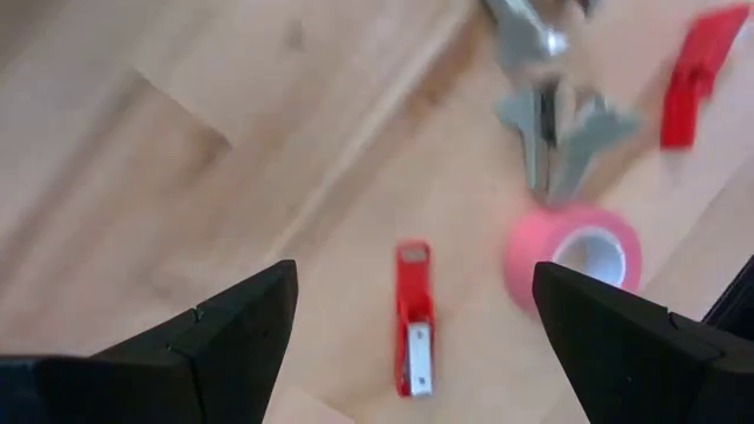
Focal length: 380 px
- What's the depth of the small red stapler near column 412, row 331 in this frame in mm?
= 178
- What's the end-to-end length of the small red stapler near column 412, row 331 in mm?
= 74
